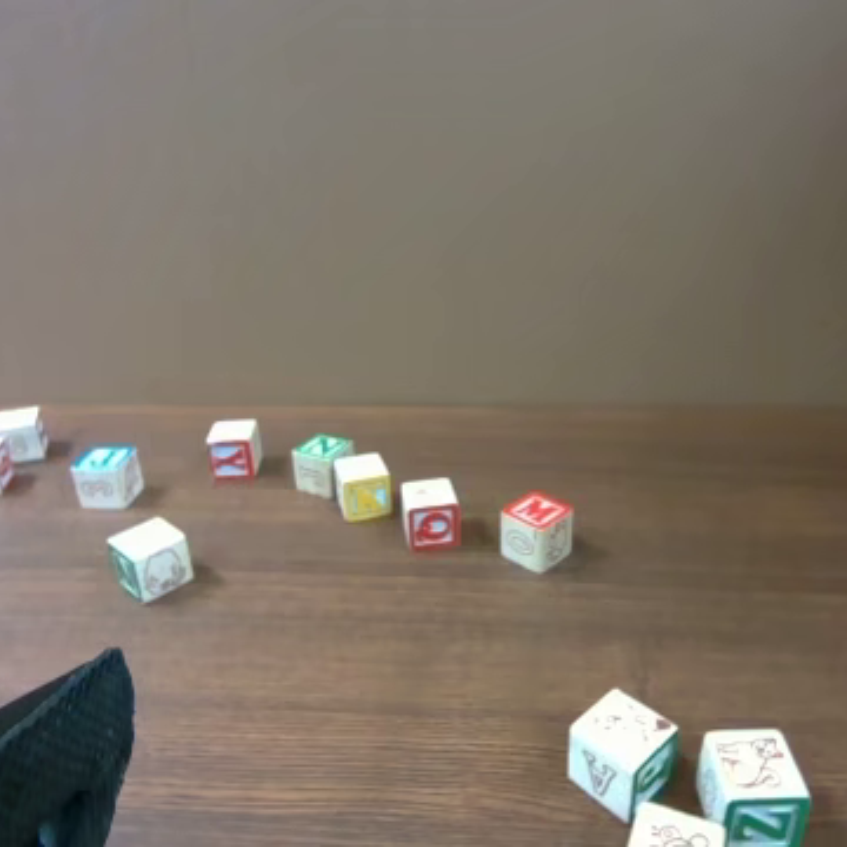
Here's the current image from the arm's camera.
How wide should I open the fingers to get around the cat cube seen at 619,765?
1.6 inches
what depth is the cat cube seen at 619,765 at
11.1 inches
